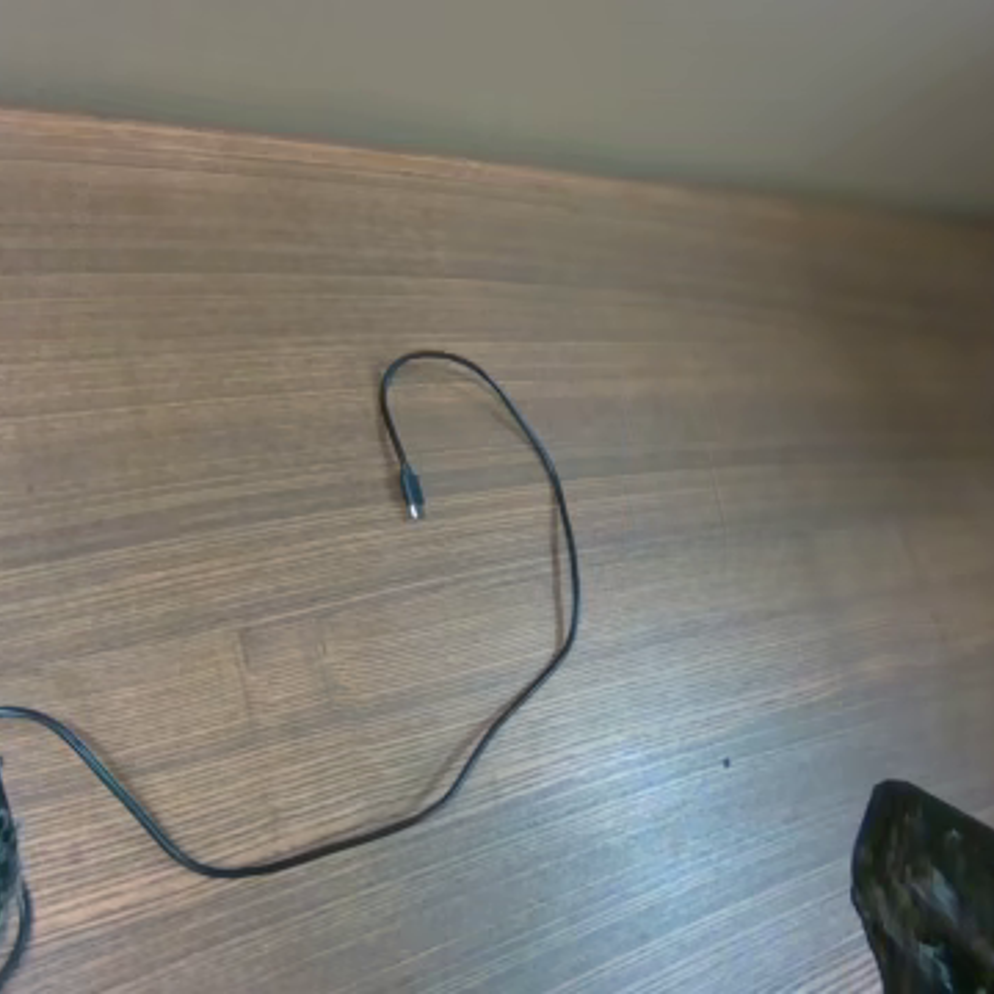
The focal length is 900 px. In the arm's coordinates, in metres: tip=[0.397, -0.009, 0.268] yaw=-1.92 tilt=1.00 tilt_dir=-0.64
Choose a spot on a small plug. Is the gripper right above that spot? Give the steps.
Small plug: pixel (410, 479)
Spot straight below the gripper: (127, 915)
Error right in the image ≈ 0.105 m
Error up in the image ≈ 0.205 m
Image right, in the arm's axes = (cos(yaw), sin(yaw)) = (cos(-1.92), sin(-1.92)) = (-0.342, -0.940)
Image up, in the arm's axes = (-sin(yaw), cos(yaw)) = (0.940, -0.342)
Move = error right × image right + error up × image up = 0.105 × (-0.342, -0.940) + 0.205 × (0.940, -0.342) = (0.157, -0.169) m
Goal = tip + move = (0.397, -0.009) + (0.157, -0.169) = (0.554, -0.178) m
Length of the move = √(0.157² + (-0.169)²) = 0.231 m
Lined up (within 0.02 m)? 0.231 ≥ 0.02, so no
